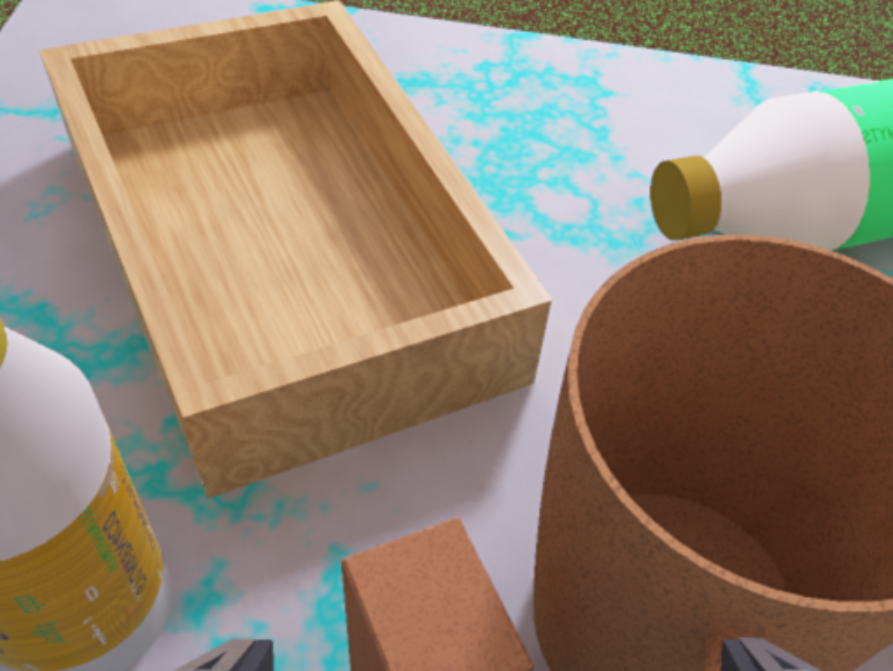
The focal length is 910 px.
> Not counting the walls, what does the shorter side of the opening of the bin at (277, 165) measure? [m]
0.098
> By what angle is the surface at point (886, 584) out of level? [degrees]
86
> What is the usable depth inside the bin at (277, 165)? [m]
0.034
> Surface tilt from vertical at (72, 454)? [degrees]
25
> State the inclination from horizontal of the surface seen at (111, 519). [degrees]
90
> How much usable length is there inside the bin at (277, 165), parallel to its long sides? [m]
0.162
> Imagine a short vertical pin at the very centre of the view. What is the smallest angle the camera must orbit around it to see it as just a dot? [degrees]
41
